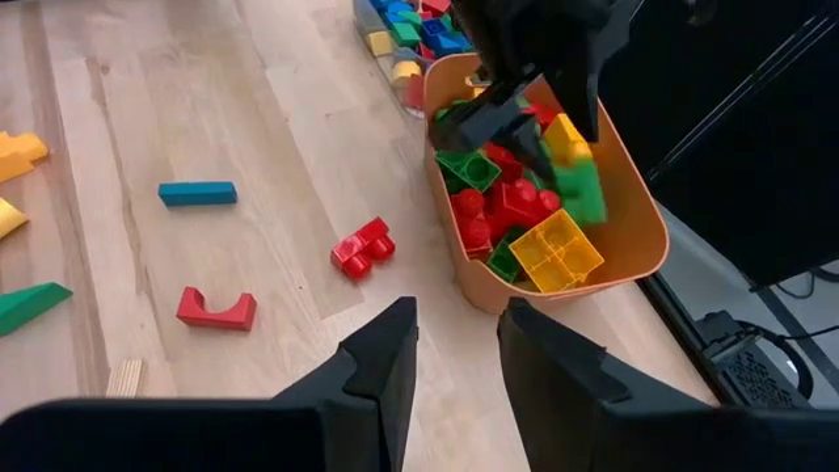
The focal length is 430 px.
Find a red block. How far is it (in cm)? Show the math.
Pixel: (369, 248)
Endpoints: (339, 268), (386, 236)
Span in pixels = √((386 − 339)² + (268 − 236)²) = 57 px
True span ≈ 5.9 cm
Depth = focal length × true span / span in pixels = 430 × 5.9 / 57 = 44.5 cm
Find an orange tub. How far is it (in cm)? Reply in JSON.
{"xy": [631, 240], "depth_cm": 42.9}
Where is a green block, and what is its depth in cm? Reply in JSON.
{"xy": [24, 303], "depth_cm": 36.6}
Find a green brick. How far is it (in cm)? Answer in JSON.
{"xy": [407, 37], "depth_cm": 57.4}
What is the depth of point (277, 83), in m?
0.555
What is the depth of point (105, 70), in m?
0.523
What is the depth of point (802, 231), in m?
1.291
